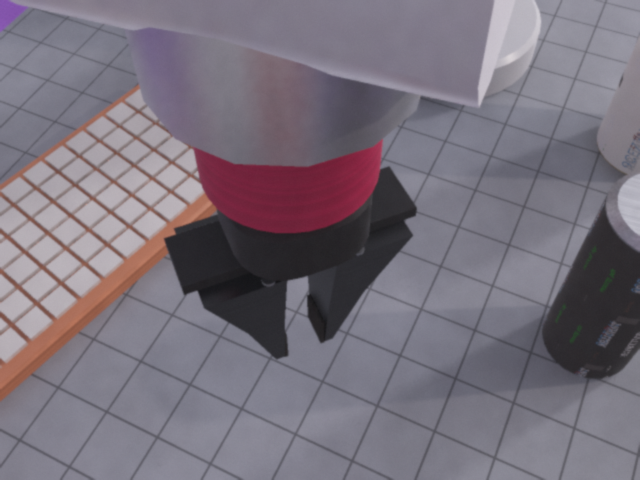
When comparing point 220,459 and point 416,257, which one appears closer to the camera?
point 220,459

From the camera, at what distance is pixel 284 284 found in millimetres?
252

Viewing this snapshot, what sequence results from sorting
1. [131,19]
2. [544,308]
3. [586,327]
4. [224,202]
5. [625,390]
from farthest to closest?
[544,308] > [625,390] > [586,327] > [224,202] > [131,19]

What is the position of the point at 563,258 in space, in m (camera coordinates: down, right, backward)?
(0.012, 0.161, -0.462)

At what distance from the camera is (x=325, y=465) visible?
0.388 metres

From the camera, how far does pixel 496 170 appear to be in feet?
1.663

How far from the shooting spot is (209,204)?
48.0 centimetres

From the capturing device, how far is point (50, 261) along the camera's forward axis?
454 mm

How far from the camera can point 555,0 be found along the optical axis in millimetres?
616

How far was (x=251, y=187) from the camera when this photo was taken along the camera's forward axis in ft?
0.654

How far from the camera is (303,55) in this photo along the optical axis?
0.456ft

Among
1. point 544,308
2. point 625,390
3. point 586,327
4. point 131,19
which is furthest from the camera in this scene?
point 544,308

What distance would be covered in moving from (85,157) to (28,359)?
156 millimetres

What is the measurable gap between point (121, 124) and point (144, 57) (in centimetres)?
37.1

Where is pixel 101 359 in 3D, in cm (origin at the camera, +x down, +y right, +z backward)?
(7.3, -13.4, -42.9)

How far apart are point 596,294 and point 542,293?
0.322ft

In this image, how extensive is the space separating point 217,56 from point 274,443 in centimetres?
29.1

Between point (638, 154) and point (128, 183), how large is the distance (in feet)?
1.157

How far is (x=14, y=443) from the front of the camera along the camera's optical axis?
0.400 m

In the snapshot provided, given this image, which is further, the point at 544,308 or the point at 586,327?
the point at 544,308

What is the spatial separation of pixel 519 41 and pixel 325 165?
39.5 centimetres

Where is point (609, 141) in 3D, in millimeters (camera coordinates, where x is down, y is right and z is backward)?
(-70, 205, -494)

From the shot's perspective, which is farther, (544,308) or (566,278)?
(544,308)
